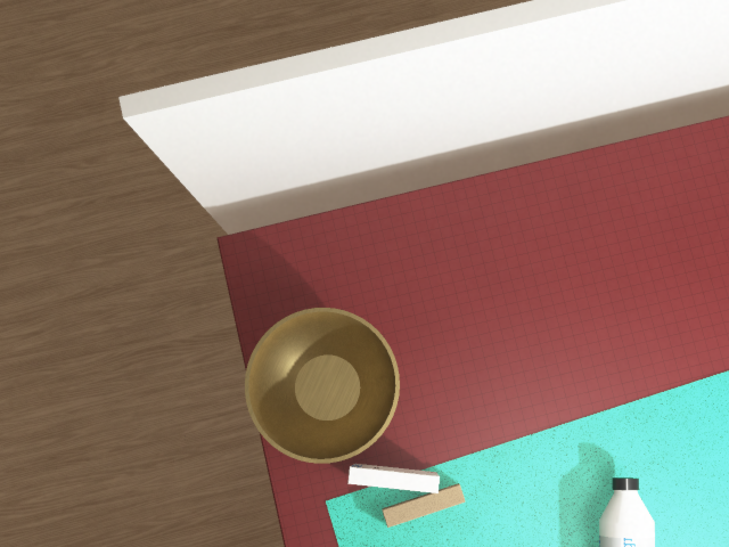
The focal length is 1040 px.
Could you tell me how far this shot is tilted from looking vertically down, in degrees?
9 degrees

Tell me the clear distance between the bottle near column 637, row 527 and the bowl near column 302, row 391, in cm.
26 cm

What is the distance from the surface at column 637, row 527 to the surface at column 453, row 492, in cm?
21 cm

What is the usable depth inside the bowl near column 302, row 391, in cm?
8 cm

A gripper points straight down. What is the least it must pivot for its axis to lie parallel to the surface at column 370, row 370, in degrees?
40 degrees

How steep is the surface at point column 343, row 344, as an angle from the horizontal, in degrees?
49 degrees

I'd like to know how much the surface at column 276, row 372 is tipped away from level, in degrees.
53 degrees

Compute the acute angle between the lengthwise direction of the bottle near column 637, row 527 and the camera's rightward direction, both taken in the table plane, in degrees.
89 degrees

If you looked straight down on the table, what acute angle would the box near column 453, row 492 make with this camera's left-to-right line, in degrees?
18 degrees

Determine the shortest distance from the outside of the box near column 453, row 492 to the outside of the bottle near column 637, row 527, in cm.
15 cm

